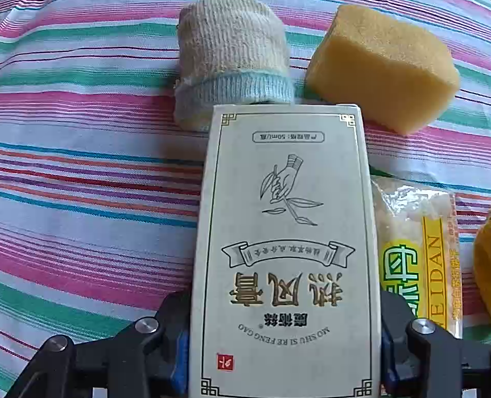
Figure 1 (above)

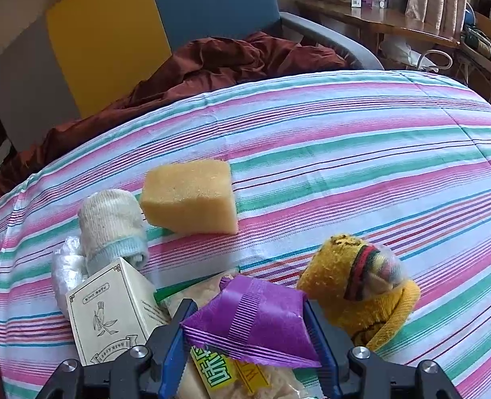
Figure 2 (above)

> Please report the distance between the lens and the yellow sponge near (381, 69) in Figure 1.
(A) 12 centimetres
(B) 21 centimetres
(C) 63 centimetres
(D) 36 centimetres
(A) 12 centimetres
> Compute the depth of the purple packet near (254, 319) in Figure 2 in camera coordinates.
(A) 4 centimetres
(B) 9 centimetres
(B) 9 centimetres
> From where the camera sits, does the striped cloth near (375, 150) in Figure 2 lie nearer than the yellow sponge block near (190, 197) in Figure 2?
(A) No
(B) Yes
(A) No
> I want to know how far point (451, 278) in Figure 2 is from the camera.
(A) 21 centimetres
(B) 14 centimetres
(B) 14 centimetres
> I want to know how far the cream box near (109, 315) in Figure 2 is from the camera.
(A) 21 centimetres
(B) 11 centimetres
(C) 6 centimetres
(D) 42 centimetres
(B) 11 centimetres
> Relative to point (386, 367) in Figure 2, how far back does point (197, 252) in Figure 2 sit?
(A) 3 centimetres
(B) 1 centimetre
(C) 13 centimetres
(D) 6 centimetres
(C) 13 centimetres
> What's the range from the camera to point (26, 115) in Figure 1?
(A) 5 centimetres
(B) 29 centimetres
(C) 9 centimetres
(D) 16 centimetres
(D) 16 centimetres
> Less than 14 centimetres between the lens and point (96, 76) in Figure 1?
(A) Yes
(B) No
(B) No
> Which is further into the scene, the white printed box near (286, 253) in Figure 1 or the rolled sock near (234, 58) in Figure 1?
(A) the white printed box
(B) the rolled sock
(B) the rolled sock
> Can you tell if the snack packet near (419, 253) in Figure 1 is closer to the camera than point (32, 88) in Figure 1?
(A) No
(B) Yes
(B) Yes
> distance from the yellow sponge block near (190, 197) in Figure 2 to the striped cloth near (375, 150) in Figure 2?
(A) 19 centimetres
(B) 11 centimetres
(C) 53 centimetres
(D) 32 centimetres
(A) 19 centimetres
